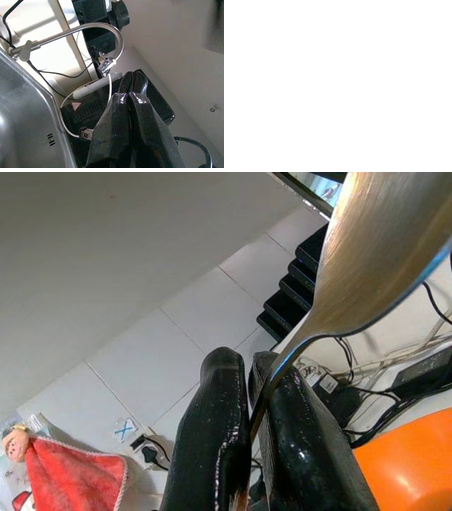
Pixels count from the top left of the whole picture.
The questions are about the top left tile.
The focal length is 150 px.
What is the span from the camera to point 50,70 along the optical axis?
2.217 feet

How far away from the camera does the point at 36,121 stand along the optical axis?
22.36 inches

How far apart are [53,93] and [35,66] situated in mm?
164

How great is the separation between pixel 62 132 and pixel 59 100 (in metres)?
0.189

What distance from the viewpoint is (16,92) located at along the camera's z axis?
0.511 metres

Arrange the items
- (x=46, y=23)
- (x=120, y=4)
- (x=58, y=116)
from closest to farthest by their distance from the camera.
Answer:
1. (x=46, y=23)
2. (x=58, y=116)
3. (x=120, y=4)

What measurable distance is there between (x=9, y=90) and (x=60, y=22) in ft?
0.953

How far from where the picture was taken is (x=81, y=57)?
0.682 meters

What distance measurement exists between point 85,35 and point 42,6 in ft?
0.765

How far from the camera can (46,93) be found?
0.618m

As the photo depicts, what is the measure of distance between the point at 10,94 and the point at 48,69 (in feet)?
0.646

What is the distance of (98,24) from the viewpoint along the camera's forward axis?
478 millimetres

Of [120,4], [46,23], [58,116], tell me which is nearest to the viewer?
[46,23]

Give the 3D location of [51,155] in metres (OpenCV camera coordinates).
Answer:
(-0.216, 0.254, 0.523)

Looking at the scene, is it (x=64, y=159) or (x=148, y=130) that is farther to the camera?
(x=64, y=159)

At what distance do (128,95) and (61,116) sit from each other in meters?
0.626

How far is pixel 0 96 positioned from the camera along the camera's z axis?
487mm

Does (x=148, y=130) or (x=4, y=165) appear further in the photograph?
(x=4, y=165)

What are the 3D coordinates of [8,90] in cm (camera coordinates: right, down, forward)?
(-34.3, 2.3, 48.8)

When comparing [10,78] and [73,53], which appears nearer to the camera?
[10,78]

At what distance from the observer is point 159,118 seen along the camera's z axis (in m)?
0.070

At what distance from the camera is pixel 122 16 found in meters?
0.763

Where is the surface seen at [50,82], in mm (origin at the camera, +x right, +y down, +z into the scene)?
(-298, -5, 722)
